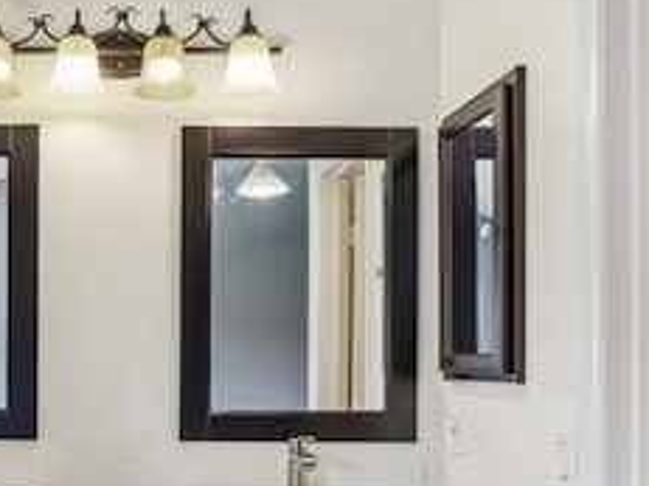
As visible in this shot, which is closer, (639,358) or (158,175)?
(639,358)

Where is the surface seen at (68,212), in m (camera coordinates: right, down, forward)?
(-0.68, -0.09, 2.22)

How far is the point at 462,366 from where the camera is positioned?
7.10ft

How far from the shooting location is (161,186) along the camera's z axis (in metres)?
2.29

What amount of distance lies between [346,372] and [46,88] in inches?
43.5

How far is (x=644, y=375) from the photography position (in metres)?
1.61

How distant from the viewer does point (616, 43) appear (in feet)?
5.53

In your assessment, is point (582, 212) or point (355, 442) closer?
point (582, 212)

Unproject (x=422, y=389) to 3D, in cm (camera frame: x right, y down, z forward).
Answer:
(25, 40, 238)

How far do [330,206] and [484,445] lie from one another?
2.41ft

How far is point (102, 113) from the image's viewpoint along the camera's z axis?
2.28m

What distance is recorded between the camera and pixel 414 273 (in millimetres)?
2420

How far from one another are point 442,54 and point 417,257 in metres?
0.53

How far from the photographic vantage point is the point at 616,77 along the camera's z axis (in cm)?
168

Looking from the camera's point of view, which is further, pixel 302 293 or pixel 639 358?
pixel 302 293

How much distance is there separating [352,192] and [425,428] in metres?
0.66

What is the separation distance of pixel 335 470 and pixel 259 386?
1.00ft

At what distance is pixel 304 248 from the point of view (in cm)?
235

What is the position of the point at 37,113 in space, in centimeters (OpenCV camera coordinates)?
(-76, -35, 224)

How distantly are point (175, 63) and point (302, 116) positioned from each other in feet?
1.28

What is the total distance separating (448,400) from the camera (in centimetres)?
233
